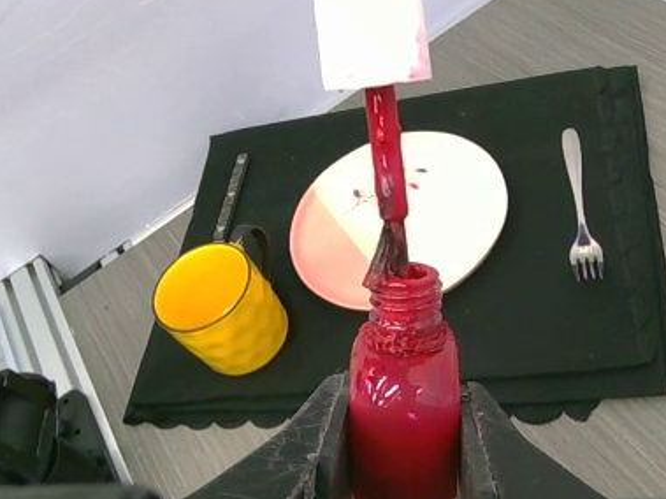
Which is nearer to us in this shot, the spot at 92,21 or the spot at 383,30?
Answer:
The spot at 383,30
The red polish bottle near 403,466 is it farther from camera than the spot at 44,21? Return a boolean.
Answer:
False
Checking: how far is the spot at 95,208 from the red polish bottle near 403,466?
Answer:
76.8 centimeters
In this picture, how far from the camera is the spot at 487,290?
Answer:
56.7 centimeters
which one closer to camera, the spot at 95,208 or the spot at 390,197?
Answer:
The spot at 390,197
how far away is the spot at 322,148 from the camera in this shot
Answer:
75.0 centimeters
